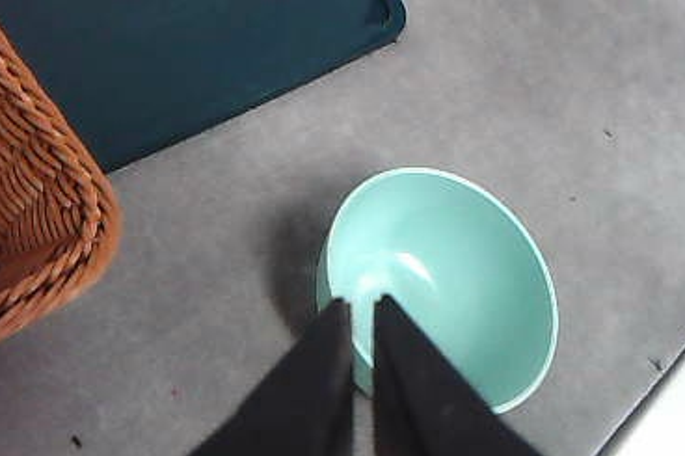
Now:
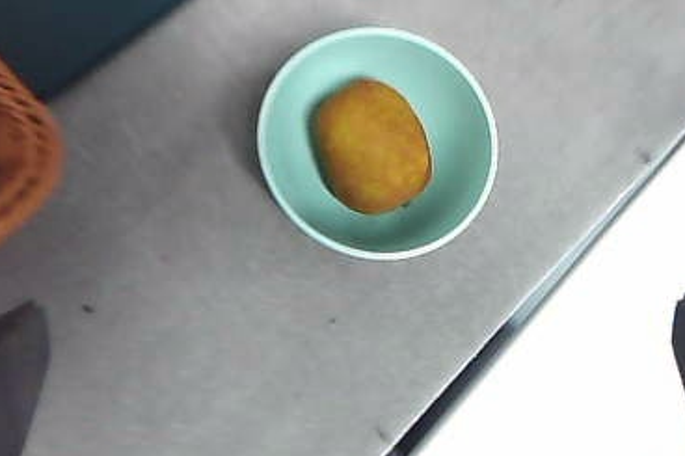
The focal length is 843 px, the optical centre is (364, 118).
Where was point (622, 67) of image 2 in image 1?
[631, 272]
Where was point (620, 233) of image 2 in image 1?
[642, 440]
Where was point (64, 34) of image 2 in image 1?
[99, 123]
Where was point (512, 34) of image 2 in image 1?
[534, 220]
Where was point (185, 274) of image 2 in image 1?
[199, 415]
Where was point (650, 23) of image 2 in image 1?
[651, 236]
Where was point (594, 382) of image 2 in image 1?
out of view
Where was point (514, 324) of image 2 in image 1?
out of view
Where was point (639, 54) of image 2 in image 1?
[644, 263]
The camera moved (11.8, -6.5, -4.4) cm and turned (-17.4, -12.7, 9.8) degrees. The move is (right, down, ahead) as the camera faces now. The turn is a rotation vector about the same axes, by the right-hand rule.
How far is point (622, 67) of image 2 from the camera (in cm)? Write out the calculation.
Same point in image 1: (631, 272)
Lens distortion: small
Corrected for the turn = (631, 272) rotated by (17.4, 12.7, -9.8) degrees = (859, -54)
Parallax in x = 859 - 622 = 237 px
Pixels from centre = 859 - 364 = 495 px
Depth = (focal length × move right - pixels from centre × move ahead) / parallax = (843 × 11.8 - 495 × (-4.4)) / 237 = (9947.4 - (-2178)) / 237 = 12125.4 / 237 = 51.2 cm
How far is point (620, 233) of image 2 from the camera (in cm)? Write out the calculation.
Same point in image 1: (642, 440)
Lens distortion: small
Corrected for the turn = (642, 440) rotated by (17.4, 12.7, -9.8) degrees = (878, 119)
Parallax in x = 878 - 620 = 258 px
Pixels from centre = 878 - 364 = 514 px
Depth = (focal length × move right - pixels from centre × move ahead) / parallax = (843 × 11.8 - 514 × (-4.4)) / 258 = (9947.4 - (-2261.6)) / 258 = 12209 / 258 = 47.3 cm
